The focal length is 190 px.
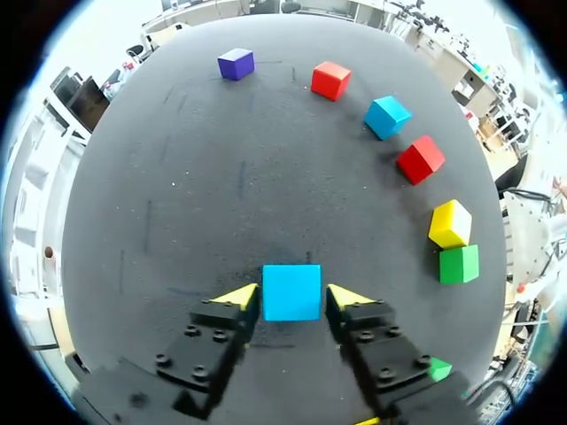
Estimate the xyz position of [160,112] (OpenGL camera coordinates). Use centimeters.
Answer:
(-15.7, 12.5, -15.5)

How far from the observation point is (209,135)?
14.7 centimetres

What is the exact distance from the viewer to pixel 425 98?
192 millimetres

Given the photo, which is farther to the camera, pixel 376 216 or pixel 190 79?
pixel 190 79

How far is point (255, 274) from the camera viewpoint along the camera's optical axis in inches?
4.70

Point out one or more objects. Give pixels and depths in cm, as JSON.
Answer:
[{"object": "blue cube", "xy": [291, 290], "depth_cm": 9.0}]

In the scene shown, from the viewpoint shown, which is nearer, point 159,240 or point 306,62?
point 159,240

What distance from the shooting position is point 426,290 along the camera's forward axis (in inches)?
4.76

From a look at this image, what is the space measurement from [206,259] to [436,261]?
191 mm

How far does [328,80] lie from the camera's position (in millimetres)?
144

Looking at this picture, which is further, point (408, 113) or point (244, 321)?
point (408, 113)

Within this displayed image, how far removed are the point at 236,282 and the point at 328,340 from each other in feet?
0.250

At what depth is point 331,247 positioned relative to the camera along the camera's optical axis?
0.417ft

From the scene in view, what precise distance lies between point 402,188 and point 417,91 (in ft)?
0.680

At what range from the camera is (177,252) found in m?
0.119

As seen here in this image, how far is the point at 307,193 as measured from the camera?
0.447 feet

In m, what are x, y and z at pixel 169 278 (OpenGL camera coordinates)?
(-0.092, -0.047, -0.113)

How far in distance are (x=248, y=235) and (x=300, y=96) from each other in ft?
0.490
